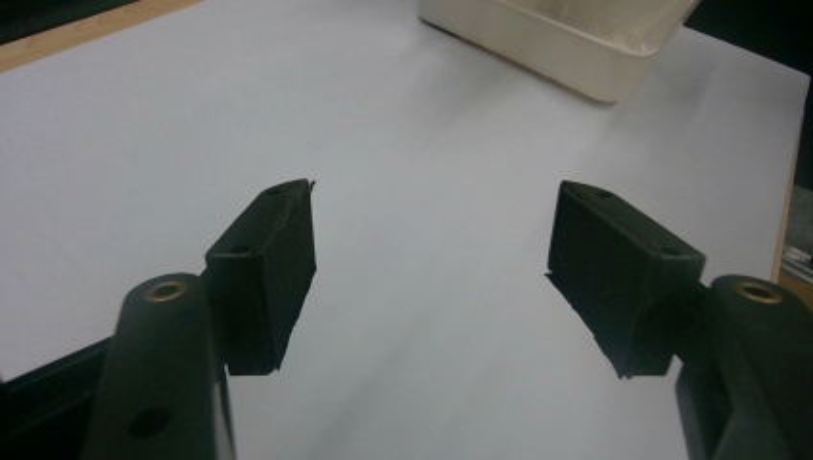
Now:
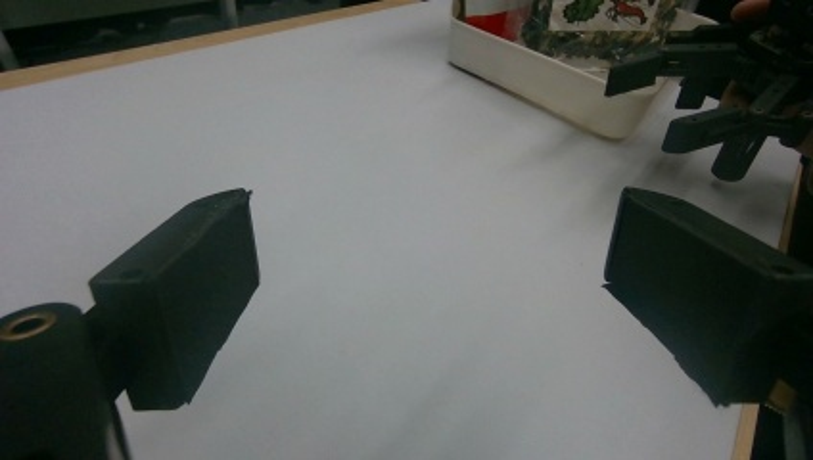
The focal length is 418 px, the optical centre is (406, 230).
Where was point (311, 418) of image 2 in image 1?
out of view
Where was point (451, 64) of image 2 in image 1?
[423, 20]
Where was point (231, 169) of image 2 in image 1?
[185, 189]
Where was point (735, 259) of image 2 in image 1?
on the gripper
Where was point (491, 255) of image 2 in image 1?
[480, 266]
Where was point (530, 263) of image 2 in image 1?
[521, 271]
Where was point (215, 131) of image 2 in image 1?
[162, 139]
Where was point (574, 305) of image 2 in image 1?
[568, 317]
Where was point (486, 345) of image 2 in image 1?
[478, 378]
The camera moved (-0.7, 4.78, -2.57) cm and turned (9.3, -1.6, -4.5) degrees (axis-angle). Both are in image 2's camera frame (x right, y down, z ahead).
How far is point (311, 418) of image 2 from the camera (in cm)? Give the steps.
Same point in image 1: out of view, so can't triangulate
Depth: about 17.4 cm
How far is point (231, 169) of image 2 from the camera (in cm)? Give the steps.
Same point in image 1: (185, 189)
Lens distortion: small
With the camera's turn undone = (185, 189) rotated by (-9.3, 1.6, 4.5) degrees = (202, 241)
Disparity in y = 241 - 169 = 72 px
Pixels from centre = 241 - 230 = 11 px
Depth = (focal length * move down - pixels from centre * move ahead) / disparity = (418 * 4.78 - 11 * (-2.57)) / 72 = (1998.04 - (-28.27)) / 72 = 2026.31 / 72 = 28.1 cm
